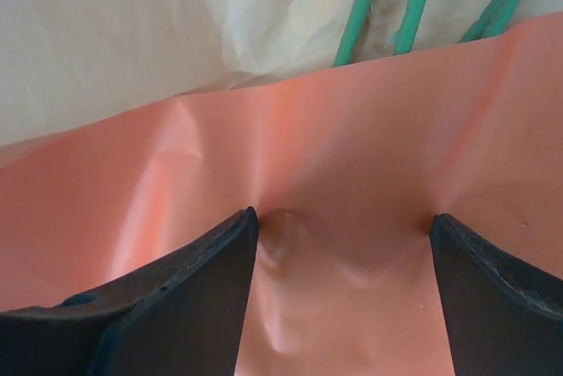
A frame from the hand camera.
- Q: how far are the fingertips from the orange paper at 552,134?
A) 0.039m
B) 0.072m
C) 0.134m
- B)
